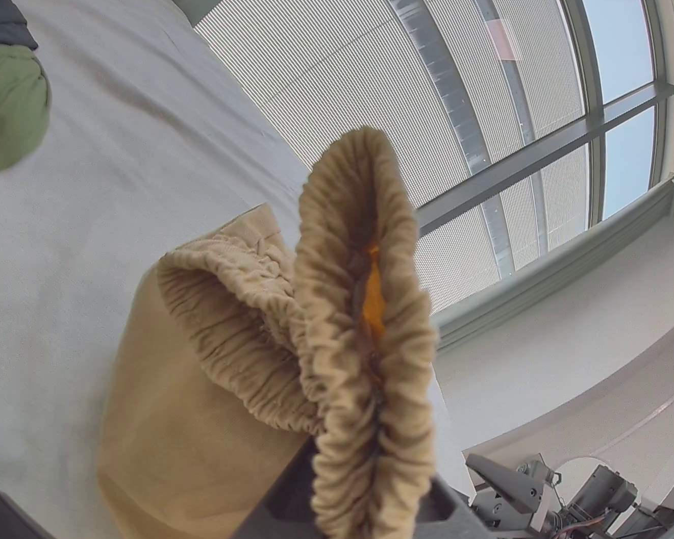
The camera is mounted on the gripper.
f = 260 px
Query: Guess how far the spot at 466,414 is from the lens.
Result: It's roughly 63.6 inches from the lens.
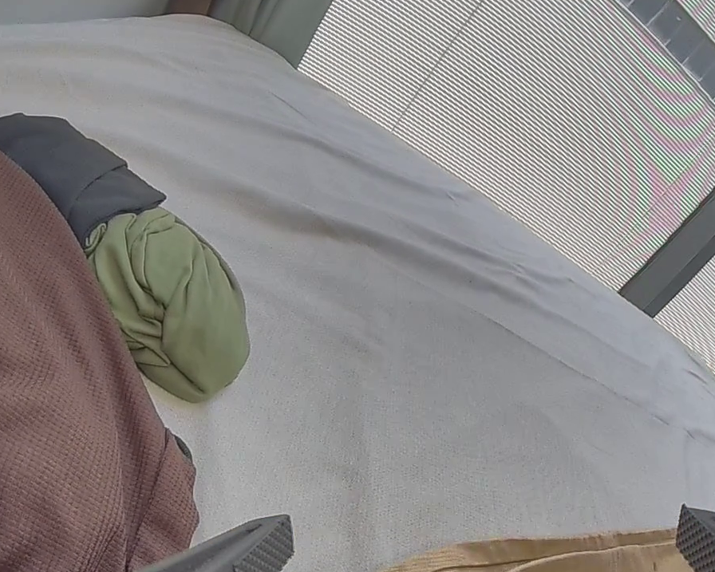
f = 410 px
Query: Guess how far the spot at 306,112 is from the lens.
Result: It's roughly 30.1 inches from the lens.
